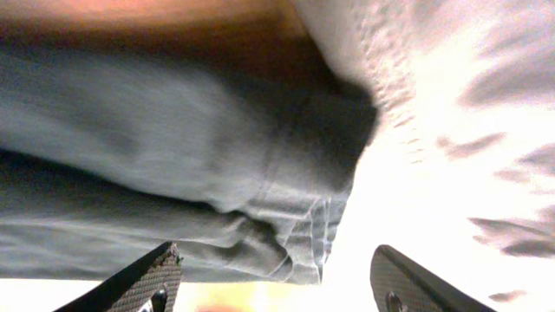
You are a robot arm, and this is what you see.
the surface at (530,284) further from lens than the surface at (188,185)
True or false?

true

Farther one, the surface at (391,24) or the surface at (456,139)? Tell me briefly.

The surface at (456,139) is farther.

Need depth of the surface at (67,26) from the camera. Use cm. Tell me briefly.

The depth is 8.4 centimetres.

How far does the camera sit from the surface at (244,133)? Use cm. Tell me briefly.

It's 9.2 centimetres away.

What is the direct line distance between the surface at (306,74) and the surface at (456,139)? Use cm. Tell me briefly.

Close to 6.3 centimetres.

